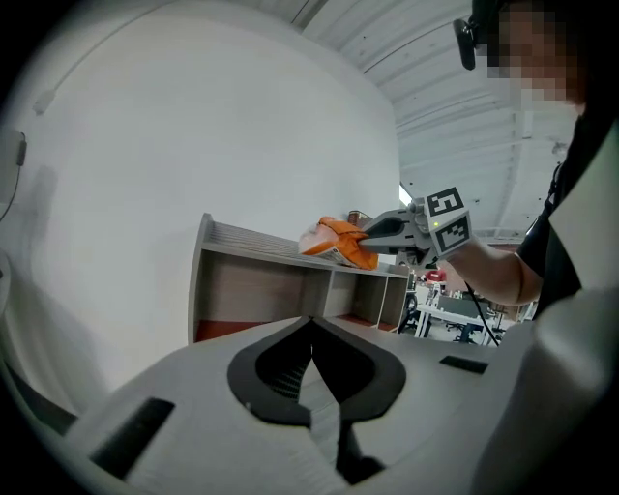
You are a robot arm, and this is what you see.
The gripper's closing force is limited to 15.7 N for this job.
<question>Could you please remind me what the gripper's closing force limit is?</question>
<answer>15.7 N</answer>
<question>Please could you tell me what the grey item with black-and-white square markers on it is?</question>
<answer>It is a hand-held gripper.</answer>
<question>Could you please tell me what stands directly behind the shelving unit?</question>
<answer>A white wall</answer>
<question>How far is the tissue pack at x=338, y=241 from me, looking through this camera?</question>
<answer>0.253m</answer>
<question>Can you tell how far point x=427, y=142 is from the camera?</question>
<answer>1.298m</answer>
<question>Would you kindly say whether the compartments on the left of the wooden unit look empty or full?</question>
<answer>The compartments on the left look empty.</answer>
